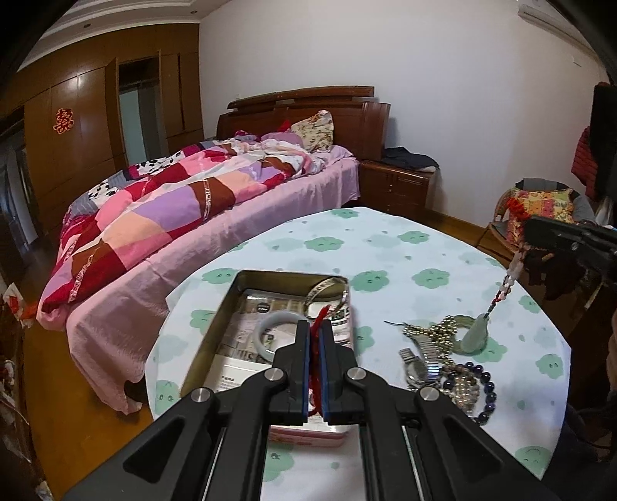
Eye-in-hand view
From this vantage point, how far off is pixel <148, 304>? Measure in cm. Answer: Approximately 65.9 centimeters
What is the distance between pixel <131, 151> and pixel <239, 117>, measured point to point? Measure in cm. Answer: Approximately 203.7 centimeters
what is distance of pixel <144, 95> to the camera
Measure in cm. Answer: Approximately 218.9 centimeters
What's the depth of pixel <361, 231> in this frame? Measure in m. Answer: Approximately 0.469 meters
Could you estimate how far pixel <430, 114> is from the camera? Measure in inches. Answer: Approximately 54.9 inches
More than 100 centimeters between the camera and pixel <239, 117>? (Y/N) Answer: Y
